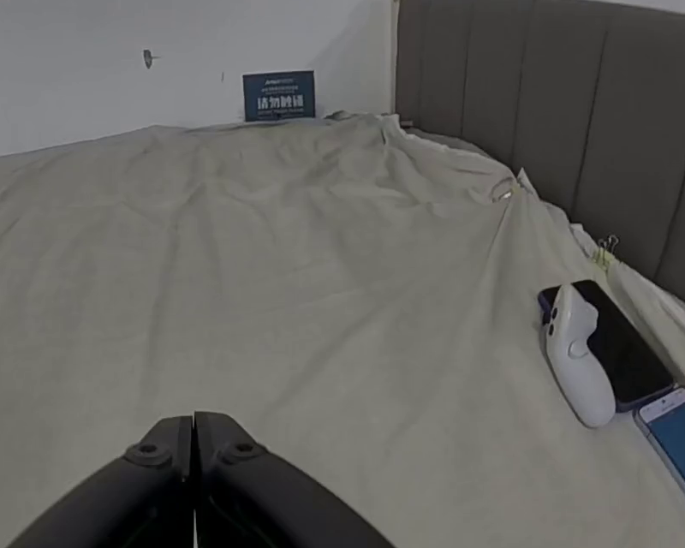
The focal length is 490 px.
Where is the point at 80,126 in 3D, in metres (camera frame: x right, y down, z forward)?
(-0.602, -0.342, 0.978)

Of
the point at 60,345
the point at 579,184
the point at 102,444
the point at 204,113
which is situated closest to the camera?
the point at 102,444

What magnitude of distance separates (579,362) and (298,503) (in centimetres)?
38.8

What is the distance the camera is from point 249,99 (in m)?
1.092

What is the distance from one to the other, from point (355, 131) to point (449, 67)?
0.773ft

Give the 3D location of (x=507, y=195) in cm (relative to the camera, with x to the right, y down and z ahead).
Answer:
(23.6, -10.2, 66.9)

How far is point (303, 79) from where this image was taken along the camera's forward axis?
1.110 metres

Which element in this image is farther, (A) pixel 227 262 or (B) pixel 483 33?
(B) pixel 483 33

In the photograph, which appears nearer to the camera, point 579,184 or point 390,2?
point 579,184

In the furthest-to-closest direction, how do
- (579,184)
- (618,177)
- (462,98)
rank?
1. (462,98)
2. (579,184)
3. (618,177)

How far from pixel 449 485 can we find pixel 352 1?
1074 mm

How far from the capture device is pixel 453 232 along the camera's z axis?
0.602 metres

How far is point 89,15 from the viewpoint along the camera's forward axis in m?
0.863

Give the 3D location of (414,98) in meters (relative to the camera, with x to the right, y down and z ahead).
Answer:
(0.165, -0.360, 0.991)

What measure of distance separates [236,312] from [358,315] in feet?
0.384

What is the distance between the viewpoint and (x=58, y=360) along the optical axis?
0.382 metres

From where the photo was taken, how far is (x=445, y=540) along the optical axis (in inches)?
11.44

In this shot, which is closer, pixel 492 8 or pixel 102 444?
pixel 102 444

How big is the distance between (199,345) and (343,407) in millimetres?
142

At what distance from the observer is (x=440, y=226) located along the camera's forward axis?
0.614m

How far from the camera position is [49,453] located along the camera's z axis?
0.303 m

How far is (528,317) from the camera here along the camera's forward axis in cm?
47.7

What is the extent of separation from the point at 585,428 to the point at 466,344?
0.131 meters
